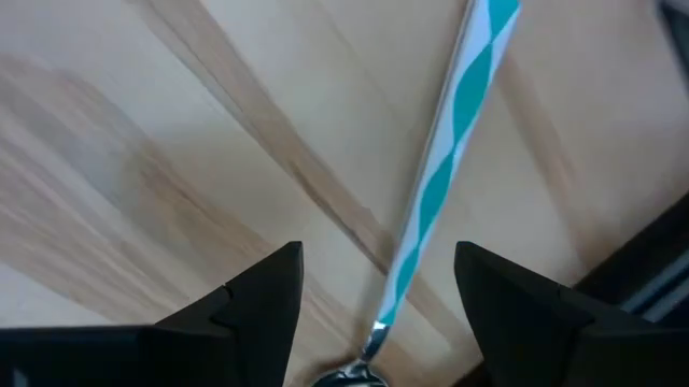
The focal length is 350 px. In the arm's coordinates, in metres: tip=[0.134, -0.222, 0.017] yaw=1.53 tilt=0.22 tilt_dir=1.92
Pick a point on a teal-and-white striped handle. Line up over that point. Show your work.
Teal-and-white striped handle: pixel (487, 30)
Going straight down, the gripper lands at: (362, 230)
Gap right in the picture ~ 0.042 m
Gap up in the picture ~ 0.071 m
Picture right, in the arm's axes = (cos(yaw), sin(yaw)) = (cos(1.53), sin(1.53)) = (0.041, 0.999)
Picture up, in the arm's axes = (-sin(yaw), cos(yaw)) = (-0.999, 0.041)
Move = gap right * picture right + gap up * picture up = 0.042 * (0.041, 0.999) + 0.071 * (-0.999, 0.041) = (-0.069, 0.045) m
Goal = tip + move = (0.134, -0.222) + (-0.069, 0.045) = (0.065, -0.177) m
Distance to move = sqrt((-0.069)**2 + 0.045**2) = 0.082 m
Lined up to begin with (within 0.02 m)? 0.082 >= 0.02, so no
